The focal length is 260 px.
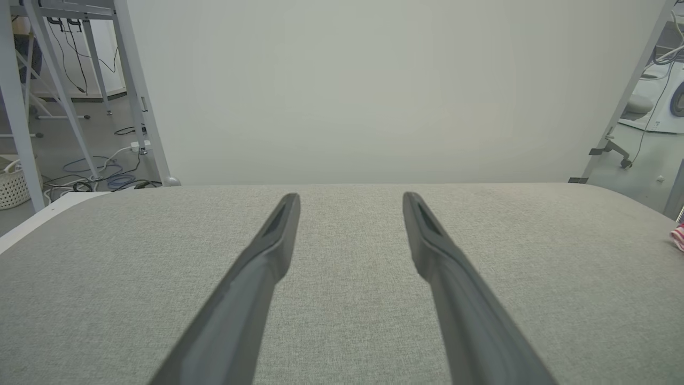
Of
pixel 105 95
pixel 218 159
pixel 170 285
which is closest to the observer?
pixel 170 285

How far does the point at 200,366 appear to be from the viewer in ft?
0.164

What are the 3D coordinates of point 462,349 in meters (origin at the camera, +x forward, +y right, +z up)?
(0.057, 0.027, -0.038)

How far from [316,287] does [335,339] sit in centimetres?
5.4

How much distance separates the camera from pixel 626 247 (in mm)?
347

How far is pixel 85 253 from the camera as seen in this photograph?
291 millimetres

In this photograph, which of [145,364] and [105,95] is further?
[105,95]

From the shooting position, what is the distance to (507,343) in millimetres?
53

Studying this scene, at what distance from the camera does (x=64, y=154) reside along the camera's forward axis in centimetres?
140.0

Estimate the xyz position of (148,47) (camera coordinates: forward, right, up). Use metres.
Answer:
(0.550, -0.419, 0.296)

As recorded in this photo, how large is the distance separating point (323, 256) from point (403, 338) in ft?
0.386

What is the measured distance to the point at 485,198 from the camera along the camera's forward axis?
0.450 m

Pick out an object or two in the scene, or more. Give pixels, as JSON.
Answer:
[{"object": "garment", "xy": [678, 236]}]

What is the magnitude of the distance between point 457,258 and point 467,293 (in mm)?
11

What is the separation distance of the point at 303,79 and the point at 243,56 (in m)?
0.138

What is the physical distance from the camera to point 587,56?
22.89 inches

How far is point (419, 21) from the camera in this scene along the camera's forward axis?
0.543 meters

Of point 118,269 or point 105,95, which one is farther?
point 105,95
